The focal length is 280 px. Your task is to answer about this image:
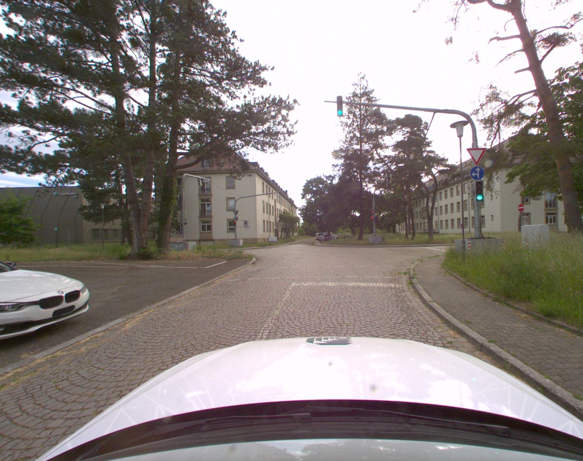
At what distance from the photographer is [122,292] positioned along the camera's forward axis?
8.09 meters

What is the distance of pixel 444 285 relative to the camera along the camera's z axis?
6884 mm

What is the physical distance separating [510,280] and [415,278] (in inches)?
124

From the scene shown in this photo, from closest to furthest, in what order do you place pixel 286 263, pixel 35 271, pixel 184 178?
pixel 35 271, pixel 286 263, pixel 184 178

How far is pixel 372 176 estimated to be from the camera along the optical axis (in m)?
33.6

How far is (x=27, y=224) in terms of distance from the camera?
1486 inches

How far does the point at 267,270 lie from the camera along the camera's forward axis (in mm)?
12004

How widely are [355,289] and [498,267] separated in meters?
3.58

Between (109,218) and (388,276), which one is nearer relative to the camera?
(388,276)

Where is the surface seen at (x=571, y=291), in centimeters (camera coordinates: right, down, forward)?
(465, 100, 401)

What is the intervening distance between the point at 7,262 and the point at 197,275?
218 inches

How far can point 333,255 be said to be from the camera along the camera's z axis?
61.0ft

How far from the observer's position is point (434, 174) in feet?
94.5

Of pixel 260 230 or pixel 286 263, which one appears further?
pixel 260 230

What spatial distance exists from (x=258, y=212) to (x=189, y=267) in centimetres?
3321

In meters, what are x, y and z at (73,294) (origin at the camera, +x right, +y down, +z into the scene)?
(-3.65, 1.08, 5.19)

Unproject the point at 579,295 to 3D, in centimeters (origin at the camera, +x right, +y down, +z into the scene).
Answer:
(452, 101, 378)

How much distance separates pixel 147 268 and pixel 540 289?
14324mm

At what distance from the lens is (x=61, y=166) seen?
12339mm

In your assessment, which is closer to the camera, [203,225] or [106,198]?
[106,198]

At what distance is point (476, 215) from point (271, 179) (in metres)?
43.3

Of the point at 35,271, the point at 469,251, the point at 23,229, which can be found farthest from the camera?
the point at 23,229

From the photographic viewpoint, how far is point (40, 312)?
4.73 metres
